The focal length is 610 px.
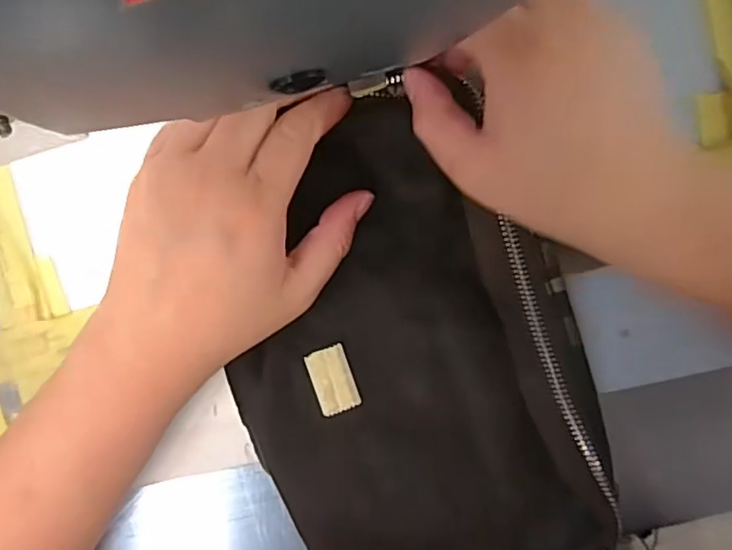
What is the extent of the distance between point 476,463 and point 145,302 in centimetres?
15.9

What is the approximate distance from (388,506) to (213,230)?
146 mm

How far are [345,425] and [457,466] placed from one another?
0.052m

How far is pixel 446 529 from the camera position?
0.916 ft

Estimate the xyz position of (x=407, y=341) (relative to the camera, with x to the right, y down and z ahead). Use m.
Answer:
(0.018, 0.030, 0.278)

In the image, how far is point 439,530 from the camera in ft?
0.913

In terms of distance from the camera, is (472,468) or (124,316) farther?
(472,468)

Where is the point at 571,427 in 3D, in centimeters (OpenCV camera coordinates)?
(9.0, 6.8, 27.8)

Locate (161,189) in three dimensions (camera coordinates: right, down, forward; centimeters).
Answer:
(-8.0, -3.3, 23.3)

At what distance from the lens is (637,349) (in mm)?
287

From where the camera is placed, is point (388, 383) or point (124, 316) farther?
point (388, 383)

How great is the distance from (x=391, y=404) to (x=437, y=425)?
0.86 inches

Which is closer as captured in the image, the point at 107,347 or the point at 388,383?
the point at 107,347

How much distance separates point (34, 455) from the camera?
0.760ft

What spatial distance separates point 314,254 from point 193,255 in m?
0.053

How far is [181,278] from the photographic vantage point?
23.2 centimetres

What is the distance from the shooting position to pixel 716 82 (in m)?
0.284

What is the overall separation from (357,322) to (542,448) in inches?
3.91

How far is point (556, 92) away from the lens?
0.214 m

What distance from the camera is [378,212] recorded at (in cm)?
27.8

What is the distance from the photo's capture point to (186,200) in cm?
23.1
